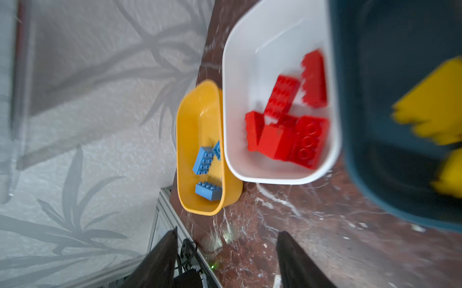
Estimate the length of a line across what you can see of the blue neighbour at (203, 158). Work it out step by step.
Actual size ≈ 6.7 cm
Opposite edges: (198, 174), (208, 147)
Apparent size = sqrt((208 - 198)^2 + (174 - 147)^2) = 29 px
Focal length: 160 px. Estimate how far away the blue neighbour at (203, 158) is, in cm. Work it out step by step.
Distance from the camera = focal length * actual size / apparent size = 160 * 6.7 / 29 = 37.0 cm
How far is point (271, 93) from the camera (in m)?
0.27
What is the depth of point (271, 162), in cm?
27.7
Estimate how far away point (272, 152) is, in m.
0.22
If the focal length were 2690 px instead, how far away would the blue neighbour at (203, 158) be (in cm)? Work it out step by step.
Distance from the camera = focal length * actual size / apparent size = 2690 * 6.7 / 29 = 621.5 cm
